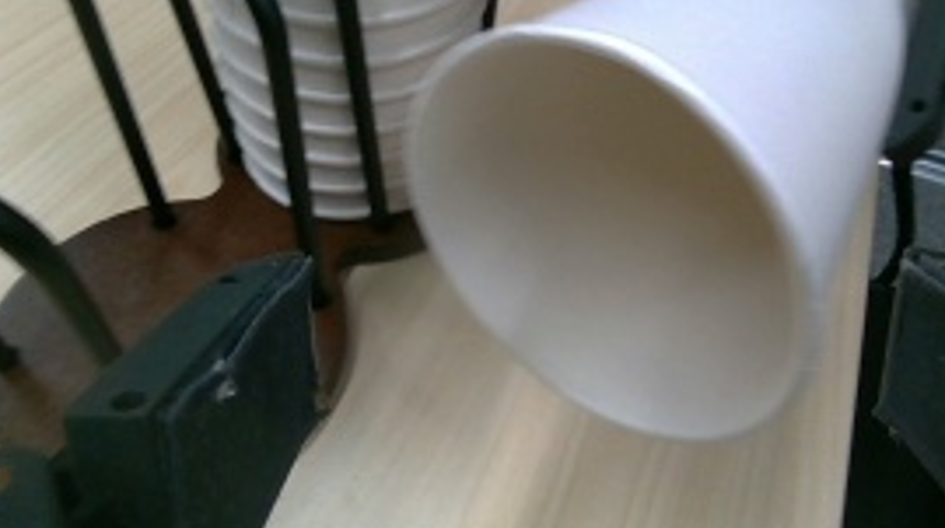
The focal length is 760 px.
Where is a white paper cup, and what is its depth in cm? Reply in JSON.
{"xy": [645, 288], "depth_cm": 17.7}
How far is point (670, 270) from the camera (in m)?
0.179
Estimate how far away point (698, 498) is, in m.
0.234
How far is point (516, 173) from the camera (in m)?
0.172
